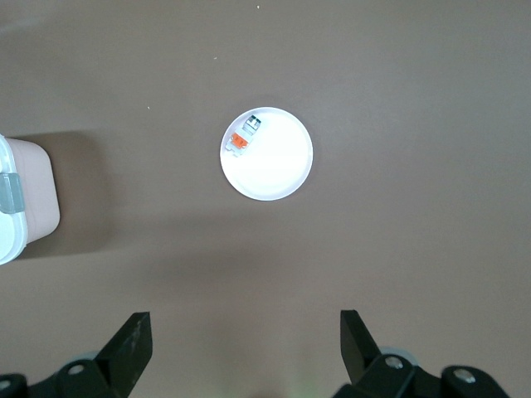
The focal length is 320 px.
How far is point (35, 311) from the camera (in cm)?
70.8
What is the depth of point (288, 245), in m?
0.68
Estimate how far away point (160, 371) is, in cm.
71.9
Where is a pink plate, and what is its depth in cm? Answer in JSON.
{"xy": [278, 170], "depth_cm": 65.6}
